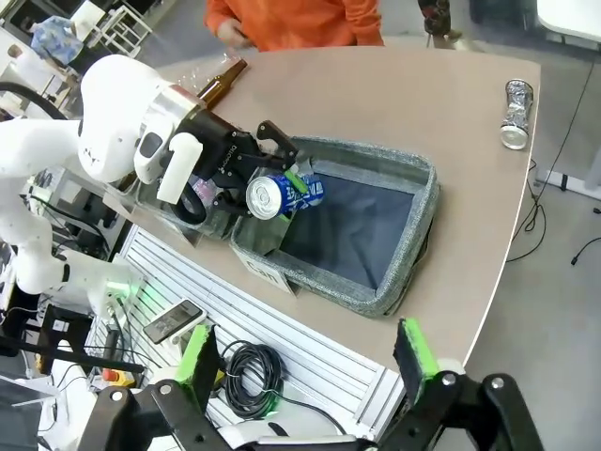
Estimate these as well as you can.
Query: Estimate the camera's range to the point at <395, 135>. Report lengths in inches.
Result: 22.5 inches or so.
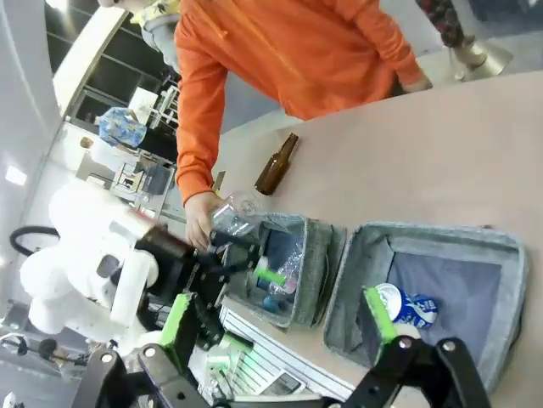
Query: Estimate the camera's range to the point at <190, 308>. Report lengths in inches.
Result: 5.1 inches or so.
